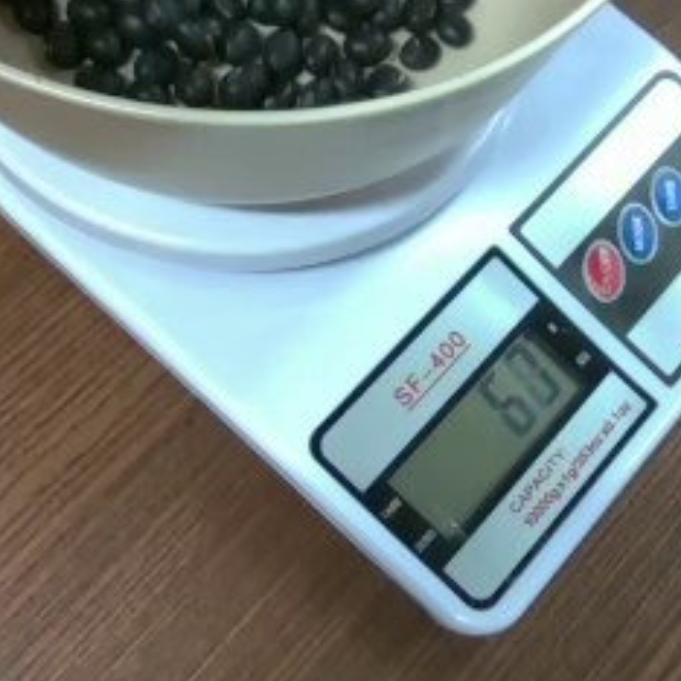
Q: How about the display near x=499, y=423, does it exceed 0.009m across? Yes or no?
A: yes
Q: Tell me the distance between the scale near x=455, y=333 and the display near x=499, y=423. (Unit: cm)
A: 2.3cm
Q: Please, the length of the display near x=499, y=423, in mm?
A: 50mm
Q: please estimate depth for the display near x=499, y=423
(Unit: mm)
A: 221mm
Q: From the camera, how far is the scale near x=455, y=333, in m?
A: 0.223m
